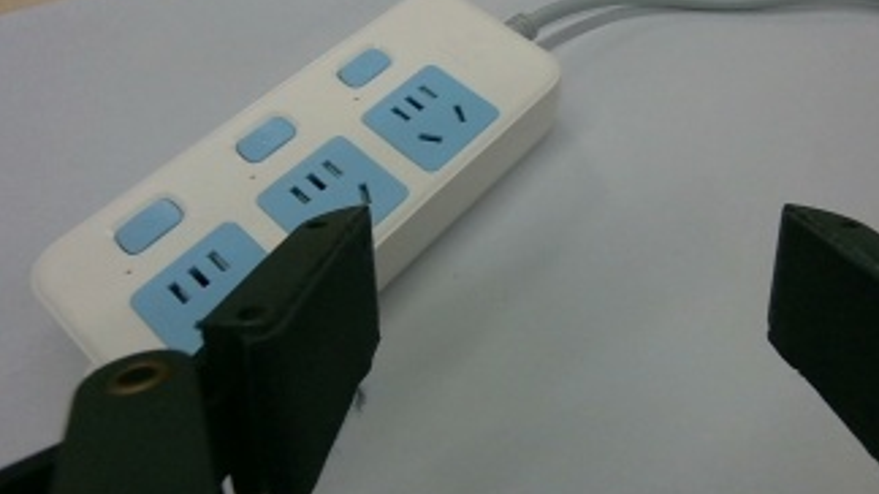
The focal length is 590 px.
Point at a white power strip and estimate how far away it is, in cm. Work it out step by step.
Location: (400, 126)
Edge pixels: (89, 354), (532, 46)
Size in pixels = √((532 - 89)² + (354 - 46)²) = 540 px
Real size ≈ 16.4 cm
Depth = focal length · real size / size in pixels = 590 · 16.4 / 540 = 17.9 cm
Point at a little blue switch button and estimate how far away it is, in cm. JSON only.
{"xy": [158, 218], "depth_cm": 17.3}
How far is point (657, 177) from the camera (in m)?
0.225
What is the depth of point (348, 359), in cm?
8.6
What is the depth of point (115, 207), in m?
0.174
